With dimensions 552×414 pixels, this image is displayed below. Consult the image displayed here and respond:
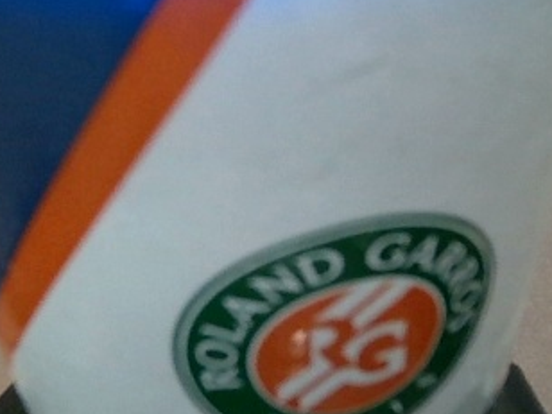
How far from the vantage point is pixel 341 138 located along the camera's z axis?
0.247 ft

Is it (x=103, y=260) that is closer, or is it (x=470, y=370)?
(x=103, y=260)

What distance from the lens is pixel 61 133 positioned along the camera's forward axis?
7.9 centimetres

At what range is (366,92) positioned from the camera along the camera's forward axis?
73 millimetres

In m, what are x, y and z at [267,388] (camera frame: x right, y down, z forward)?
(-0.001, 0.023, 0.092)

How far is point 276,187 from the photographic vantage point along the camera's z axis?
0.077 meters

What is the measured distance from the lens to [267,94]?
0.072m

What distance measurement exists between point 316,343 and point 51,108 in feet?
0.139

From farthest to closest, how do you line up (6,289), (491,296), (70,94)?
1. (491,296)
2. (6,289)
3. (70,94)

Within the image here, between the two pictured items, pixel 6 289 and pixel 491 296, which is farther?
pixel 491 296

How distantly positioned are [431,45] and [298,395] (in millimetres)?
48

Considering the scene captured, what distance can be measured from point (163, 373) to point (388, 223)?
0.034 metres

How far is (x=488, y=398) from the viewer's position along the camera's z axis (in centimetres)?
12.7

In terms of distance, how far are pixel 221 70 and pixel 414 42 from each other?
0.021 meters

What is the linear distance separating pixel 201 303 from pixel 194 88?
2.6 centimetres

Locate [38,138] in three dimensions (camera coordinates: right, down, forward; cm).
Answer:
(-2.7, -0.8, 8.1)

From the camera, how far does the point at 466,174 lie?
8.7cm

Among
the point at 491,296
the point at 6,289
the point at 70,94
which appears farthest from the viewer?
the point at 491,296

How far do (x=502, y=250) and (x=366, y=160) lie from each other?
94 millimetres

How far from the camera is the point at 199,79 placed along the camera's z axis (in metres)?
0.071

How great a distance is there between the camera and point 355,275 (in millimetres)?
85

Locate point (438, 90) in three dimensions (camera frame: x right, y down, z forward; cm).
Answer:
(1.8, -1.3, 7.7)

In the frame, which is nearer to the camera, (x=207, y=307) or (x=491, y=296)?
(x=207, y=307)
